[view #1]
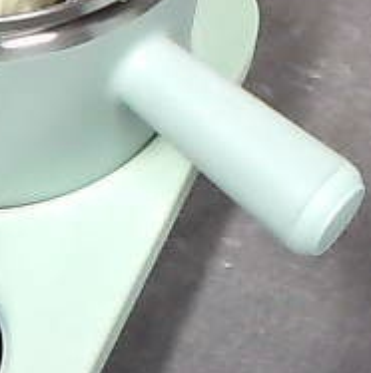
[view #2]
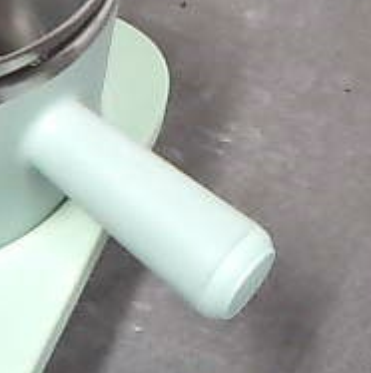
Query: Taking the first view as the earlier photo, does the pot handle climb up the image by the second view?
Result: no
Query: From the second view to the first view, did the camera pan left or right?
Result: left
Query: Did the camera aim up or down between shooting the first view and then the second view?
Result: up
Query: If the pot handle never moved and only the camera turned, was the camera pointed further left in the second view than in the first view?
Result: no
